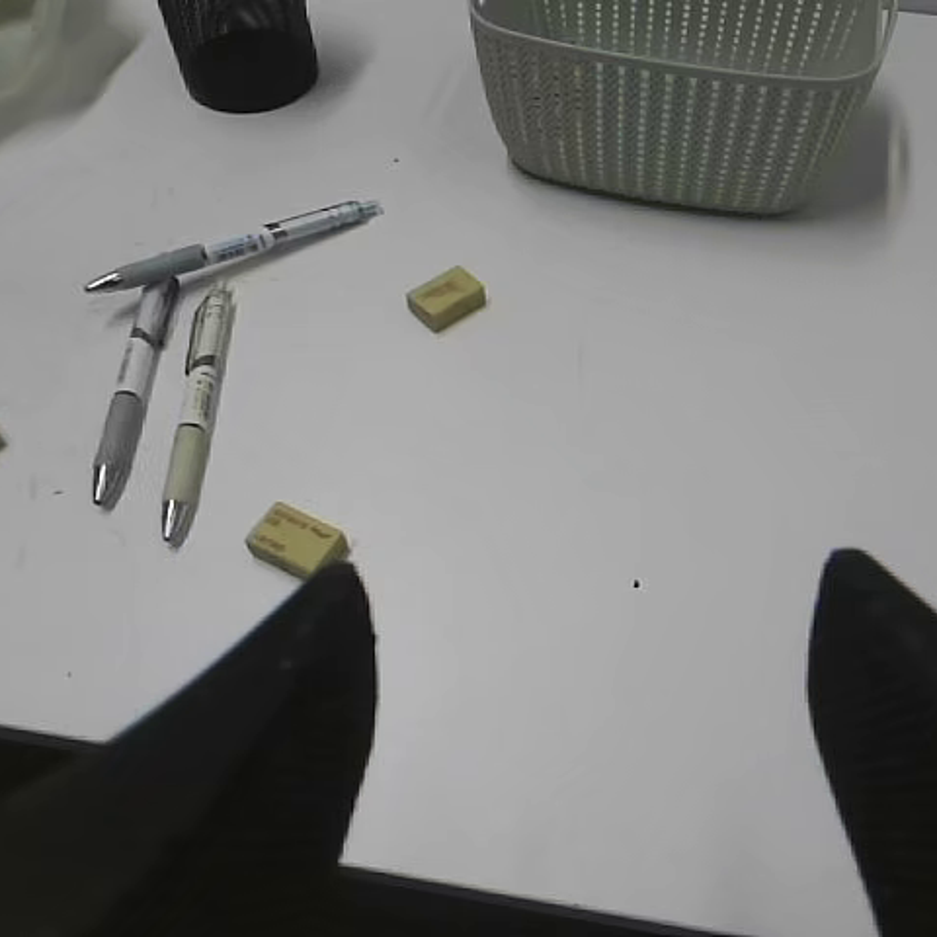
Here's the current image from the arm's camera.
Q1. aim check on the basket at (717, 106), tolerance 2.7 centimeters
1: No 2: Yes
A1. 1

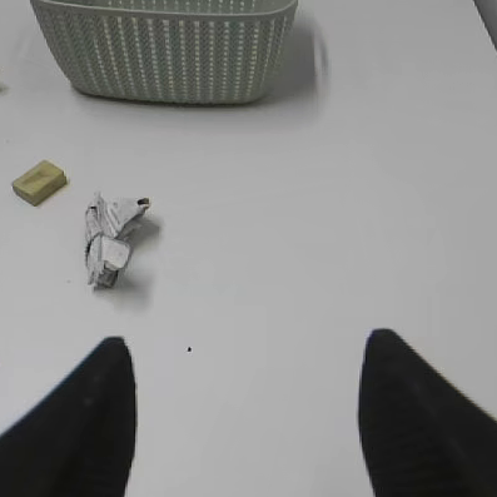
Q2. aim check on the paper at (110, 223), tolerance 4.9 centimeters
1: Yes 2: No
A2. 2

